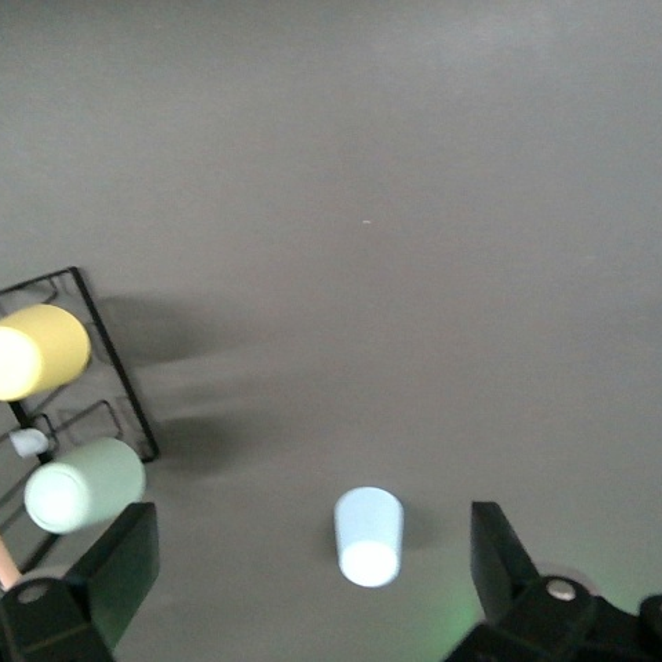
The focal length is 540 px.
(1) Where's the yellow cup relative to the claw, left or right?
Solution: left
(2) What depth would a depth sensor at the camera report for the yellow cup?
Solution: 403 mm
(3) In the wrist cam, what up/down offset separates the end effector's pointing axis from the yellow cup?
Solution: 17 mm up
